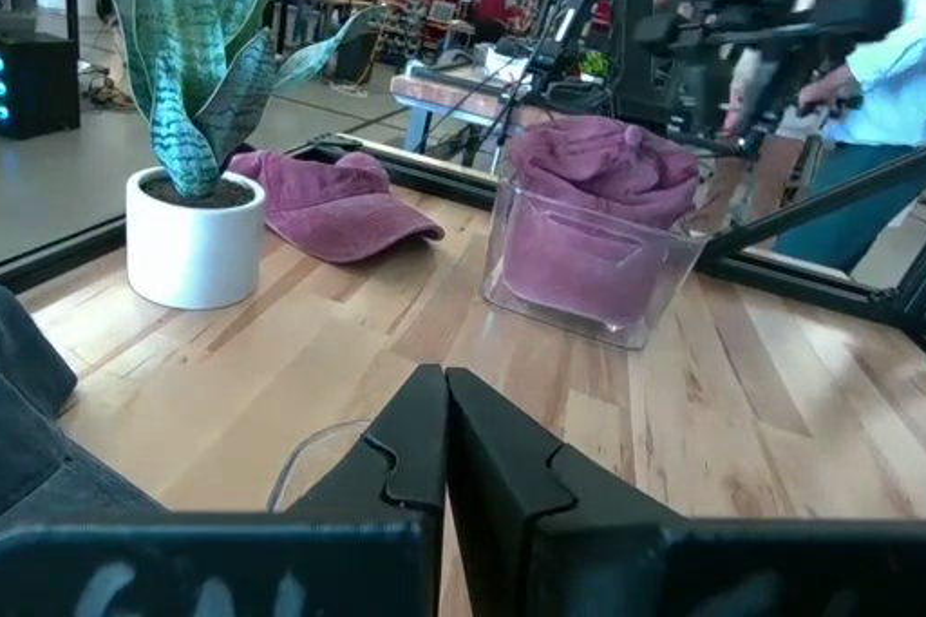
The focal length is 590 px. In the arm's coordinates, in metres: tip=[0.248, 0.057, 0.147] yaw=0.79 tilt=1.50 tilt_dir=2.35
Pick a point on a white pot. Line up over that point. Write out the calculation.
White pot: at (194, 237)
Going straight down, the gripper lands: below the picture
Error right in the picture: about -0.136 m
Error up in the picture: about 0.282 m
Picture right, in the arm's axes = (cos(yaw), sin(yaw)) = (cos(0.79), sin(0.79)) = (0.704, 0.710)
Picture up, in the arm's axes = (-sin(yaw), cos(yaw)) = (-0.710, 0.704)
Move = error right * picture right + error up * picture up = -0.136 * (0.704, 0.710) + 0.282 * (-0.710, 0.704) = (-0.296, 0.102) m
Goal = tip + move = (0.248, 0.057) + (-0.296, 0.102) = (-0.048, 0.159) m
Length of the move = sqrt((-0.296)^2 + 0.102^2) = 0.313 m
Already lined up (within 0.02 m)? 0.313 >= 0.02, so no
